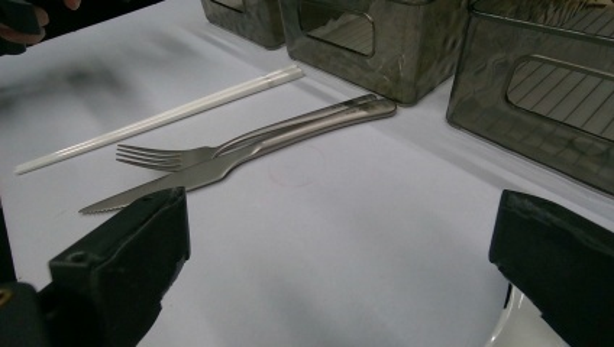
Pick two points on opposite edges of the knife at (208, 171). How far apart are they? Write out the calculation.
Physical size ≈ 22.0 cm
Opposite edges: (102, 212), (393, 102)
Apparent size = √((393 − 102)² + (212 − 102)²) = 311 px
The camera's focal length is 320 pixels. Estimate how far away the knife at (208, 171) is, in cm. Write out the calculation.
Depth = focal length × physical size ÷ apparent size = 320 × 22.0 ÷ 311 = 22.6 cm
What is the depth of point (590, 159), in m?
0.166
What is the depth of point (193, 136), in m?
0.254
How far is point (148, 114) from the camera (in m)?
0.288
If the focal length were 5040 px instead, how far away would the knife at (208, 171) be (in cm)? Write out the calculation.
Depth = focal length × physical size ÷ apparent size = 5040 × 22.0 ÷ 311 = 356.5 cm
